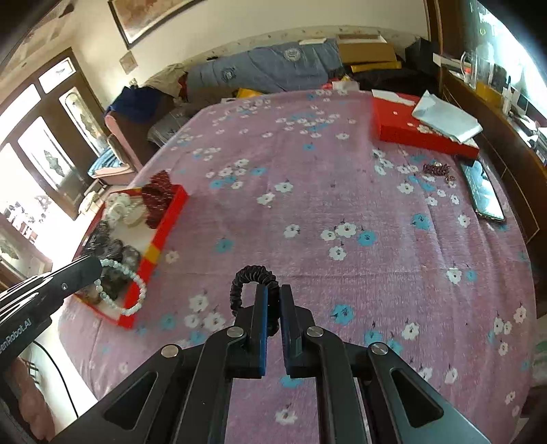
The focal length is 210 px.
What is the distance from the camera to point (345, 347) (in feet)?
0.22

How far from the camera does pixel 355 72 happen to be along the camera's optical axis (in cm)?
86.1

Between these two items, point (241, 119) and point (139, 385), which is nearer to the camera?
point (139, 385)

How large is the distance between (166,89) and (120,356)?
6.991ft

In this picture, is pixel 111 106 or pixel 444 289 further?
pixel 111 106

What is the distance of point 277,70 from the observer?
3.975 feet

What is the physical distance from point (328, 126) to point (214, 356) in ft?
1.52

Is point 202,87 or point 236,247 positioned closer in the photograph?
point 236,247

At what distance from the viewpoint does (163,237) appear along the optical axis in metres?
0.31

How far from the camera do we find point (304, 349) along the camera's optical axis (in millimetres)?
73

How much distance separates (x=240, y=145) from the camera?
42.8 centimetres

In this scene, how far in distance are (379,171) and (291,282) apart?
0.748 feet

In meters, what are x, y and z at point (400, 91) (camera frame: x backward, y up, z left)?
(-0.780, 0.797, -0.716)

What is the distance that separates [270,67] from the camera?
1213mm

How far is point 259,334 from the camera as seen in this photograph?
0.262ft

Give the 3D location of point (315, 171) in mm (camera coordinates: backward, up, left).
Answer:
(-327, 106, -74)

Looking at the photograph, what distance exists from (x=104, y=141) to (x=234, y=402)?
406.7cm

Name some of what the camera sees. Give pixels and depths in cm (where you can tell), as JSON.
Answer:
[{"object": "phone", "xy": [485, 191]}, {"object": "red box", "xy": [421, 132], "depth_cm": 28.4}, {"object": "black hair tie", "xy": [251, 277]}]
